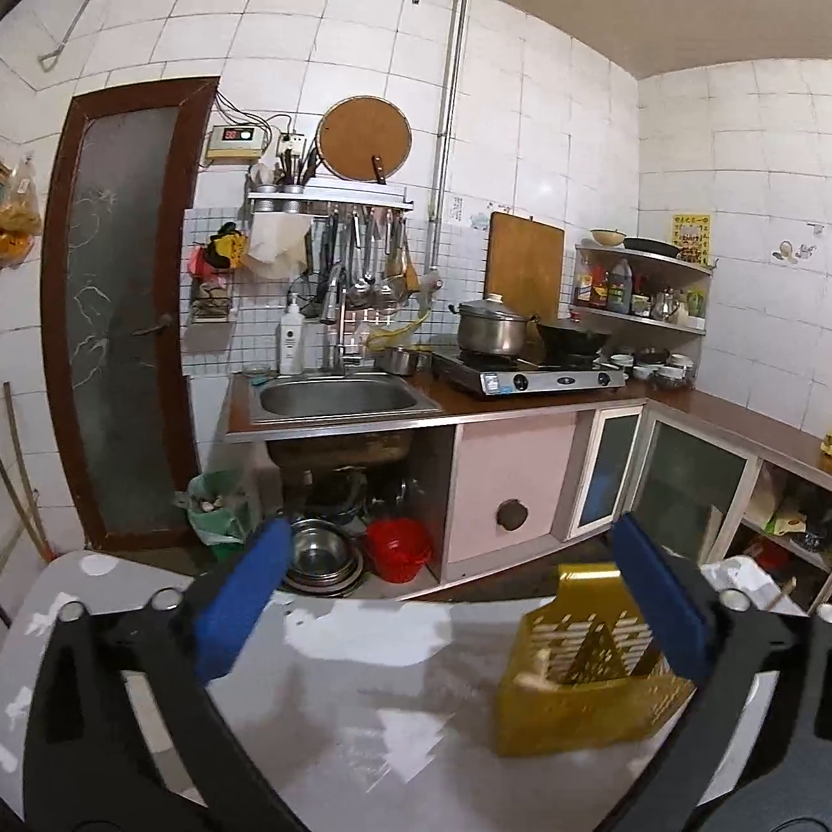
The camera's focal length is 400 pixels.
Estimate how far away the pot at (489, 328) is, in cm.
134.9
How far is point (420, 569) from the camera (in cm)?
126.6
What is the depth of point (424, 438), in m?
1.243
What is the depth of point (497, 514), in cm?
136.0
